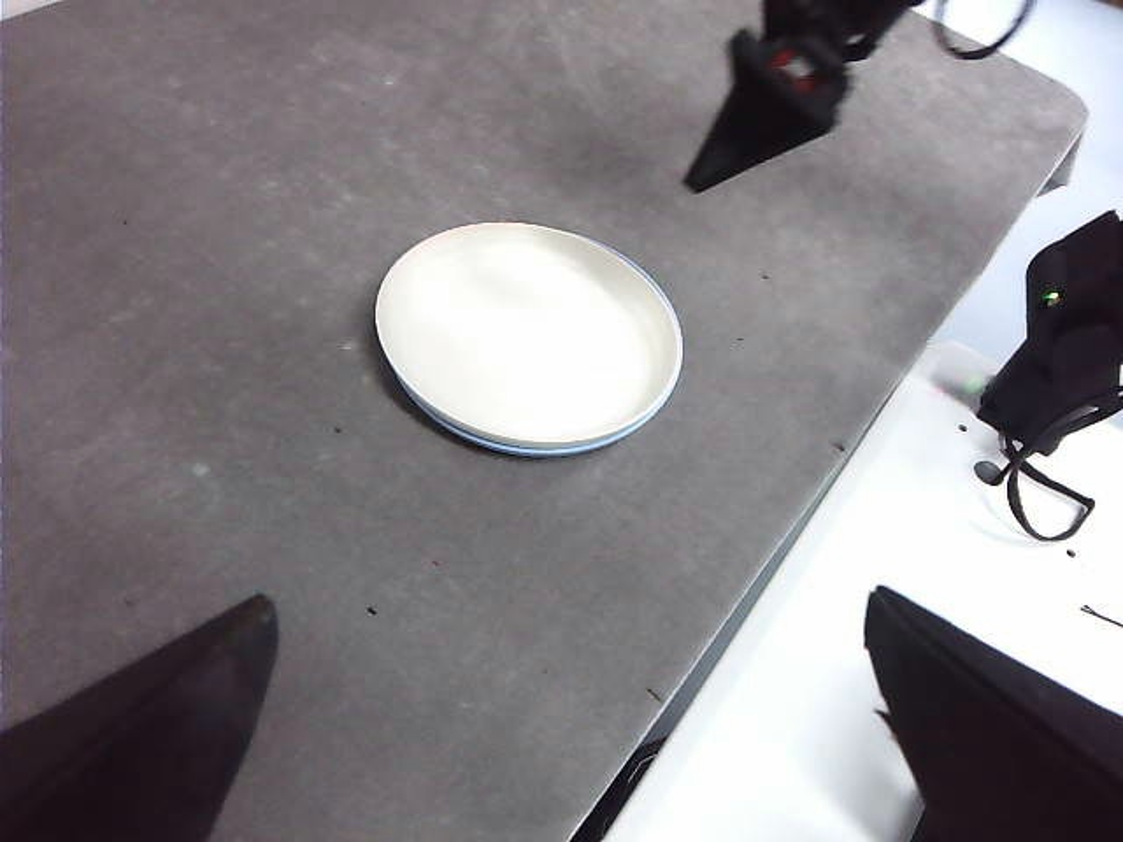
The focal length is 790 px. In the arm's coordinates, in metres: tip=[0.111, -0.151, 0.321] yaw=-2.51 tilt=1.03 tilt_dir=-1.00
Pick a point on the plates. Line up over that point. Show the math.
Plates: pixel (529, 335)
Where the gripper would land: below the image
Offset right in the image ~ -0.007 m
Offset up in the image ~ 0.335 m
Image right, in the arm's axes = (cos(yaw), sin(yaw)) = (cos(-2.51), sin(-2.51)) = (-0.807, -0.590)
Image up, in the arm's axes = (-sin(yaw), cos(yaw)) = (0.590, -0.807)
Move = offset right * image right + offset up * image up = -0.007 * (-0.807, -0.590) + 0.335 * (0.590, -0.807) = (0.203, -0.266) m
Goal = tip + move = (0.111, -0.151) + (0.203, -0.266) = (0.314, -0.417) m
Length of the move = sqrt(0.203**2 + (-0.266)**2) = 0.335 m
Lined up to begin with (within 0.02 m)? 0.335 >= 0.02, so no
